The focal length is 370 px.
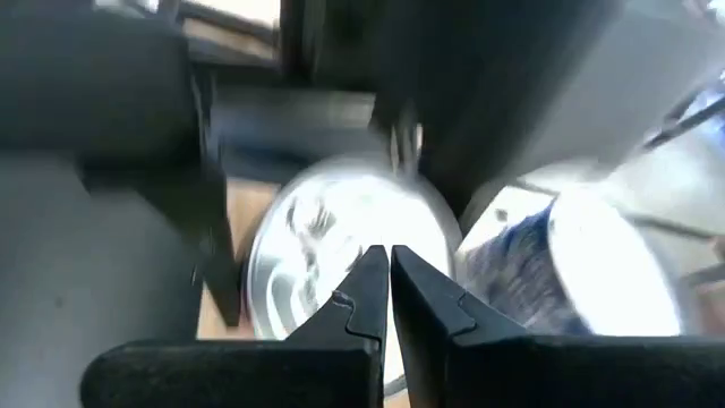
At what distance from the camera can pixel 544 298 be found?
166 mm

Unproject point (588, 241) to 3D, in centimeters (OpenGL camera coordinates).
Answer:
(10.5, -1.7, -16.9)

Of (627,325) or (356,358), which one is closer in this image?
(356,358)

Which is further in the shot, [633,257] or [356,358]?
[633,257]

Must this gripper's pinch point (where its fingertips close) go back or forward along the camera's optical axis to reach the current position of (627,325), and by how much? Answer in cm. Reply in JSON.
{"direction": "forward", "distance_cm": 4.2}

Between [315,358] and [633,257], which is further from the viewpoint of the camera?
[633,257]

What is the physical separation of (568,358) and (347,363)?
21 mm

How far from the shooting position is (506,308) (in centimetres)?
18.6

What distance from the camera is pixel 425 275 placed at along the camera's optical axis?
0.272 ft

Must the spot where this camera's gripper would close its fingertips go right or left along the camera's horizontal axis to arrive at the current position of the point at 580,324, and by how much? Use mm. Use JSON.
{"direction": "right", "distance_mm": 82}

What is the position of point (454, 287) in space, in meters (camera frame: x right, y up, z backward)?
(0.020, -0.017, -0.077)

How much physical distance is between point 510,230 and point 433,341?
14.4 centimetres

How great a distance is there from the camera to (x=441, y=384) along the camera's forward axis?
0.063m

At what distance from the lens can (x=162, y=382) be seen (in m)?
0.035

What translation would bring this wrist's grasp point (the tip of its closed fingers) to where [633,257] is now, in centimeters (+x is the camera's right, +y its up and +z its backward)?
(12.4, -0.8, -7.0)

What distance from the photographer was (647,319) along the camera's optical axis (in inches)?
6.28

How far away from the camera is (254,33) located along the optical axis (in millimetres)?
406

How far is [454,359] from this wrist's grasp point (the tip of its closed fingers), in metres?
0.053

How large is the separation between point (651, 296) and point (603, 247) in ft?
0.104

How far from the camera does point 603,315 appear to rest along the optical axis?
5.85 inches

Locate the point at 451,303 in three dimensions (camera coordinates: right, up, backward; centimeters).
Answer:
(1.7, -1.9, -7.0)

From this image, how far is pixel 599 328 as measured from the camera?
0.146 m

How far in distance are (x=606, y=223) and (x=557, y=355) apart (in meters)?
0.182

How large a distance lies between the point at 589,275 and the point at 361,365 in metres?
0.158

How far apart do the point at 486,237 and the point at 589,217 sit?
0.187ft
